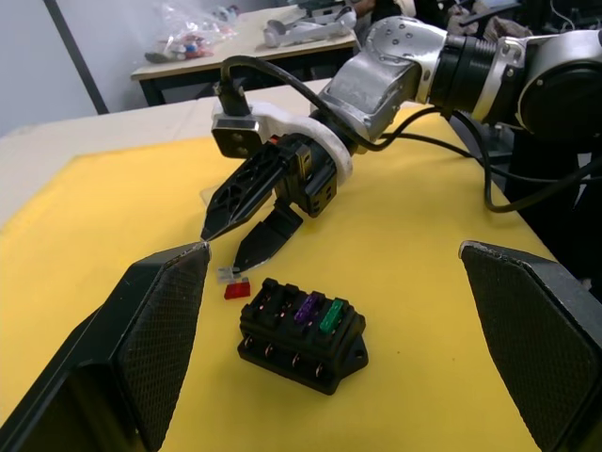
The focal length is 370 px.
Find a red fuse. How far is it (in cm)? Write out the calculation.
Pixel: (239, 289)
Opposite edges: (226, 290), (249, 286)
Span in the image = √((249 - 226)² + (290 - 286)²) = 23 px
Actual span ≈ 1.8 cm
Distance from the camera = focal length · actual span / span in the image = 370 · 1.8 / 23 = 29.0 cm
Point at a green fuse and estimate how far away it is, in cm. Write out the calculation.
Pixel: (329, 322)
Opposite edges: (324, 331), (341, 301)
Span in the image = √((341 - 324)² + (331 - 301)²) = 34 px
Actual span ≈ 1.9 cm
Distance from the camera = focal length · actual span / span in the image = 370 · 1.9 / 34 = 20.7 cm
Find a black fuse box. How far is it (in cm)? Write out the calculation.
Pixel: (302, 336)
Opposite edges: (242, 308), (367, 360)
Span in the image = √((367 - 242)² + (360 - 308)²) = 135 px
Actual span ≈ 7.5 cm
Distance from the camera = focal length · actual span / span in the image = 370 · 7.5 / 135 = 20.6 cm
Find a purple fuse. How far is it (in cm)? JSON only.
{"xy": [302, 315], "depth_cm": 19.9}
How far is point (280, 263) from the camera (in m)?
0.285
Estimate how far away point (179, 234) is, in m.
0.345
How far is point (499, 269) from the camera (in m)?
0.083
